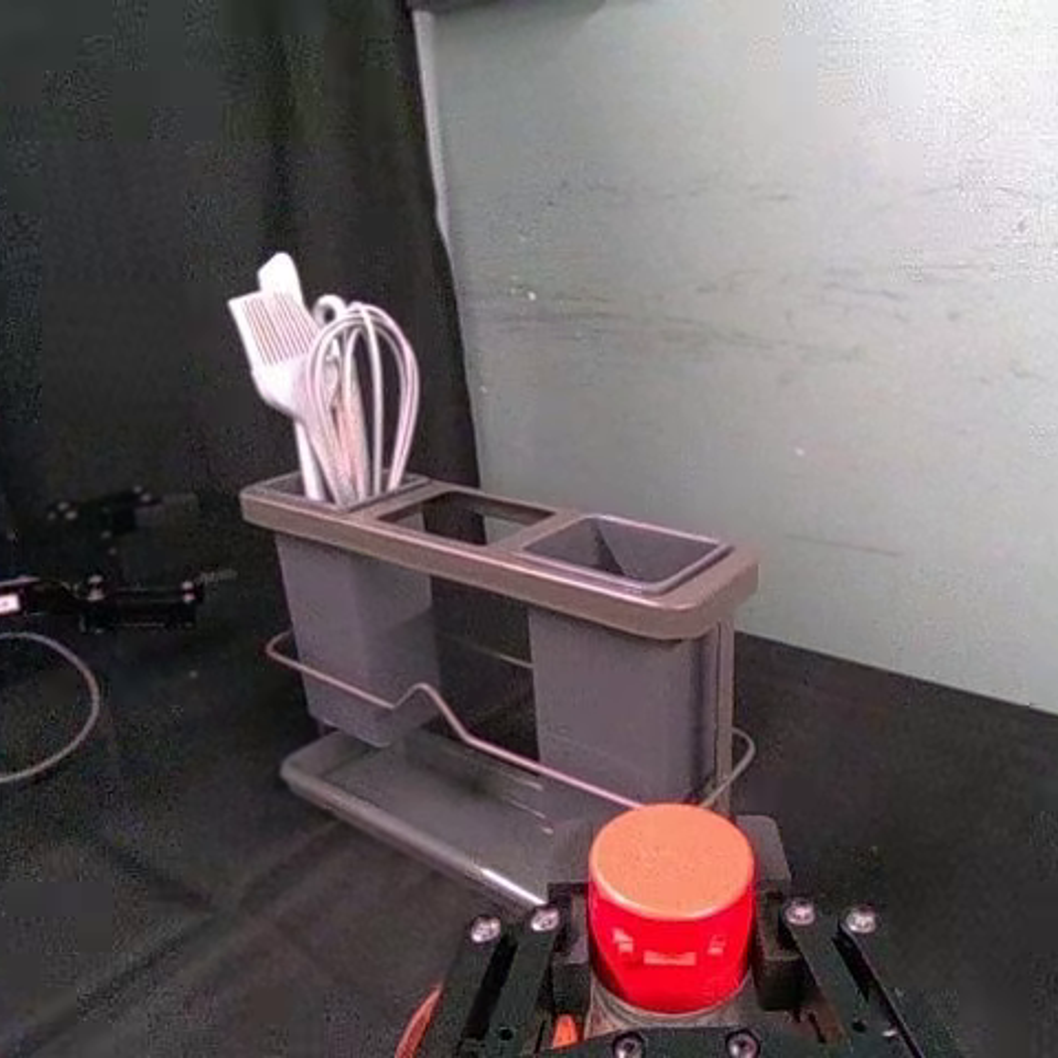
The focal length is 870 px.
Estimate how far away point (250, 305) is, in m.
0.36
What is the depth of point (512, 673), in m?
0.54
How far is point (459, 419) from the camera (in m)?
1.03
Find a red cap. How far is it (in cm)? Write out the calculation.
Position in the image: (671, 904)
Edges: (589, 908), (754, 908)
Apparent span = 754 − 589 = 165 px
Real span ≈ 2.5 cm
Depth = focal length × real span ÷ apparent span = 870 × 2.5 ÷ 165 = 13.2 cm
